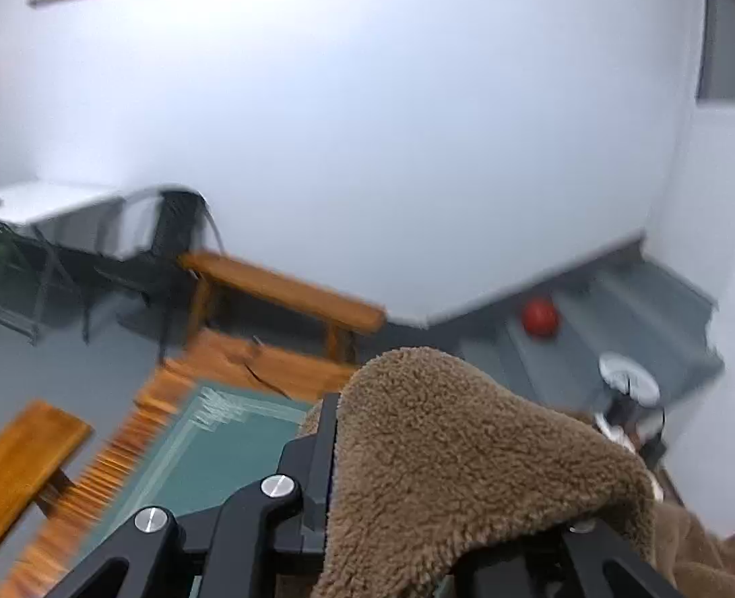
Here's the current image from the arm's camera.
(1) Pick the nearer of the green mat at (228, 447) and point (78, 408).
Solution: The green mat at (228, 447)
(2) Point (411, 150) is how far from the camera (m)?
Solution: 1.837 metres
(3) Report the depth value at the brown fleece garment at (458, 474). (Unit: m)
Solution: 0.067 metres
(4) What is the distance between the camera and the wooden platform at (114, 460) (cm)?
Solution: 45.3 centimetres
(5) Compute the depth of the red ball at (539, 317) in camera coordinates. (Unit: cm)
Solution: 196.3 centimetres
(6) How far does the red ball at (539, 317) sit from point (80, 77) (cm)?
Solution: 287.3 centimetres
